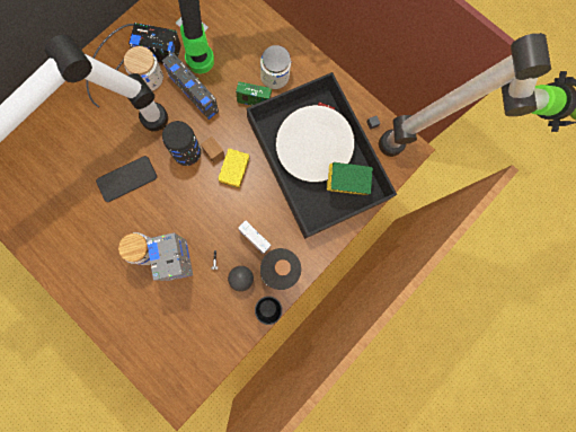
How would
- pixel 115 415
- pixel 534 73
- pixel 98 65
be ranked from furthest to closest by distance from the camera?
pixel 115 415, pixel 98 65, pixel 534 73

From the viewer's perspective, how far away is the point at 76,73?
757 mm

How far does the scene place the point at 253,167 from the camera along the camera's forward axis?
3.827ft

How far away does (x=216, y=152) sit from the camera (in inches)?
44.18

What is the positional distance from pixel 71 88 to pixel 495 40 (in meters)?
1.190

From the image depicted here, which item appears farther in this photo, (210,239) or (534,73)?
(210,239)

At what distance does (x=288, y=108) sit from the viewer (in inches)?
47.14

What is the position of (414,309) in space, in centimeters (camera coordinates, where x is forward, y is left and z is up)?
(186.7, -54.7, -40.5)

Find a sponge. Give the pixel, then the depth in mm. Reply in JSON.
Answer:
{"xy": [349, 178], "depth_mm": 1077}

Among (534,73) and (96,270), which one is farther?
(96,270)

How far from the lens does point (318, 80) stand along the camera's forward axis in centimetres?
114.3

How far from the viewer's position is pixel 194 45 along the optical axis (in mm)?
1064

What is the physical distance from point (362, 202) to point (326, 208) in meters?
0.102

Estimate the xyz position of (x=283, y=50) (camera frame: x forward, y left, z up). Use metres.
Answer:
(1.115, 0.012, 0.448)

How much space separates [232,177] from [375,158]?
385mm

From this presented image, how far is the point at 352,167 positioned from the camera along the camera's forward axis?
1.081m

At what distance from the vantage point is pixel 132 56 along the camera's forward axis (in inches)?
42.60

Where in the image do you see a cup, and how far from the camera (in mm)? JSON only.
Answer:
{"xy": [268, 310], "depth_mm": 1105}

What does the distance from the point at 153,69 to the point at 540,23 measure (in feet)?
6.609

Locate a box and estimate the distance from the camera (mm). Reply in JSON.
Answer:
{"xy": [156, 40], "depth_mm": 1125}
